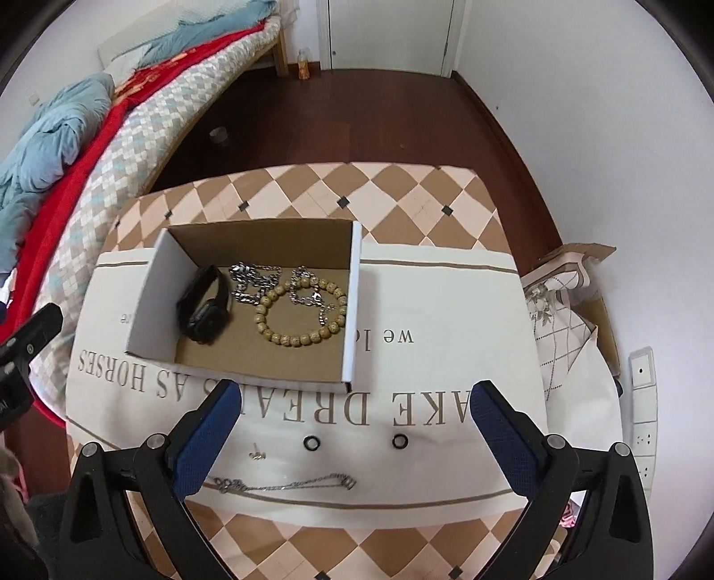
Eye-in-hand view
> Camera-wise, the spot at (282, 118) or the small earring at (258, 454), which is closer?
The small earring at (258, 454).
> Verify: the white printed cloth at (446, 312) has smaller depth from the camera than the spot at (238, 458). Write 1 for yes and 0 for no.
0
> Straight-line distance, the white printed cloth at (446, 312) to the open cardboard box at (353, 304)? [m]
~0.115 m.
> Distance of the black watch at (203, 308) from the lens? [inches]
~8.4 in.
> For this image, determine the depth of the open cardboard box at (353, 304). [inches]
~6.9 in.
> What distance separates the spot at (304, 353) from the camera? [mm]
~232 mm.
